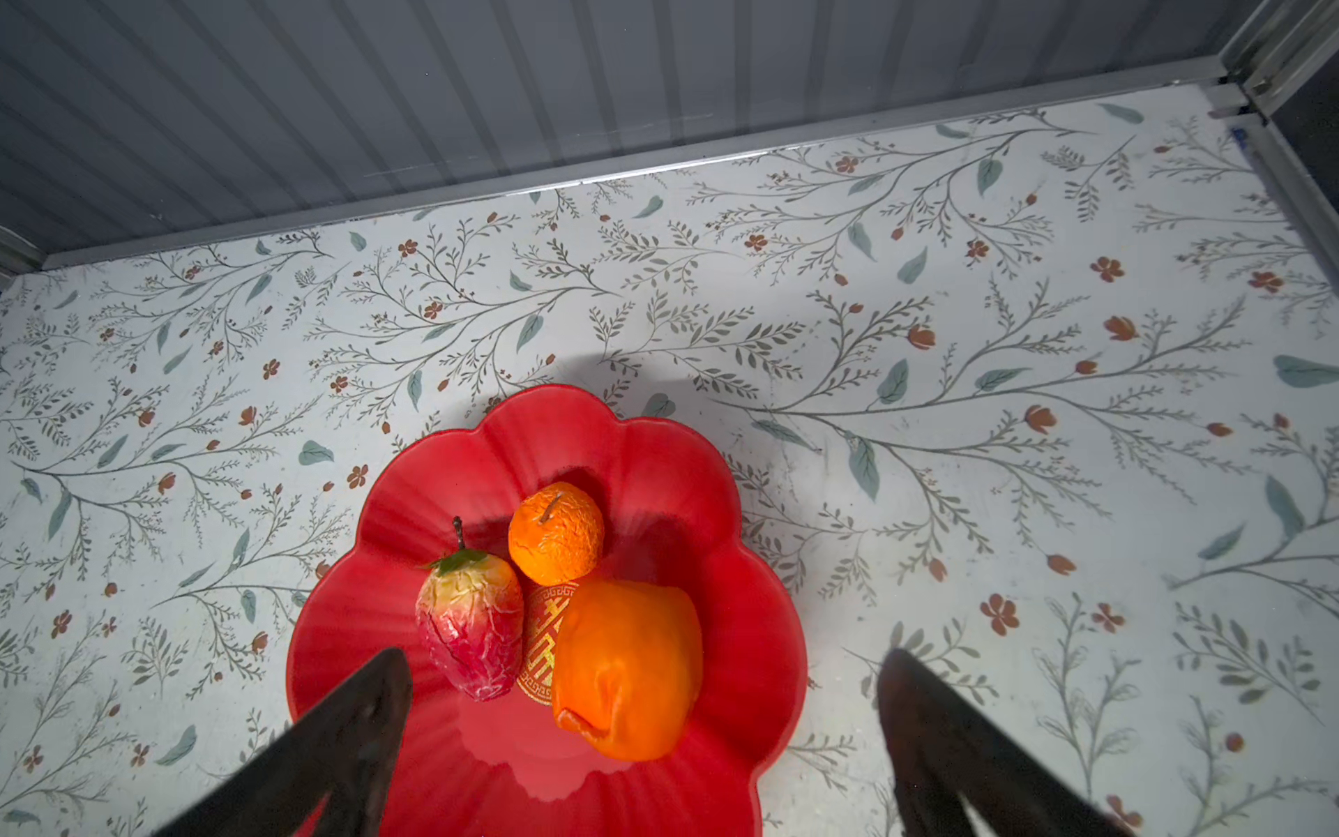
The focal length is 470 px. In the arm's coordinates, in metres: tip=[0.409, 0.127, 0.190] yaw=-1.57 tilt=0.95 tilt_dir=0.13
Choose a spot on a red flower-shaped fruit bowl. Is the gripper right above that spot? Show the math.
Red flower-shaped fruit bowl: at (495, 774)
Spot straight below the gripper: (692, 668)
Offset right in the image: about -0.111 m
Offset up in the image: about -0.046 m
Image right, in the arm's axes = (cos(yaw), sin(yaw)) = (cos(-1.57), sin(-1.57)) = (0.001, -1.000)
Image up, in the arm's axes = (-sin(yaw), cos(yaw)) = (1.000, 0.001)
Move = offset right * image right + offset up * image up = -0.111 * (0.001, -1.000) + (-0.046) * (1.000, 0.001) = (-0.046, 0.111) m
Target = tip + move = (0.409, 0.127) + (-0.046, 0.111) = (0.363, 0.238) m
Distance to move = sqrt((-0.046)^2 + 0.111^2) = 0.120 m
Lined up (within 0.02 m)? 0.120 >= 0.02, so no
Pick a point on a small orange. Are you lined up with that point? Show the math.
Small orange: at (555, 536)
Spot straight below the gripper: (692, 668)
Offset right in the image: about -0.070 m
Offset up in the image: about 0.059 m
Image right, in the arm's axes = (cos(yaw), sin(yaw)) = (cos(-1.57), sin(-1.57)) = (0.001, -1.000)
Image up, in the arm's axes = (-sin(yaw), cos(yaw)) = (1.000, 0.001)
Move = offset right * image right + offset up * image up = -0.070 * (0.001, -1.000) + 0.059 * (1.000, 0.001) = (0.059, 0.070) m
Target = tip + move = (0.409, 0.127) + (0.059, 0.070) = (0.468, 0.197) m
Distance to move = sqrt(0.059^2 + 0.070^2) = 0.092 m
Lined up (within 0.02 m)? 0.092 >= 0.02, so no
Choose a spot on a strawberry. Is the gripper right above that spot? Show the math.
Strawberry: at (471, 602)
Spot straight below the gripper: (692, 668)
Offset right in the image: about -0.110 m
Offset up in the image: about 0.028 m
Image right, in the arm's axes = (cos(yaw), sin(yaw)) = (cos(-1.57), sin(-1.57)) = (0.001, -1.000)
Image up, in the arm's axes = (-sin(yaw), cos(yaw)) = (1.000, 0.001)
Move = offset right * image right + offset up * image up = -0.110 * (0.001, -1.000) + 0.028 * (1.000, 0.001) = (0.028, 0.110) m
Target = tip + move = (0.409, 0.127) + (0.028, 0.110) = (0.437, 0.237) m
Distance to move = sqrt(0.028^2 + 0.110^2) = 0.114 m
Lined up (within 0.02 m)? 0.114 >= 0.02, so no
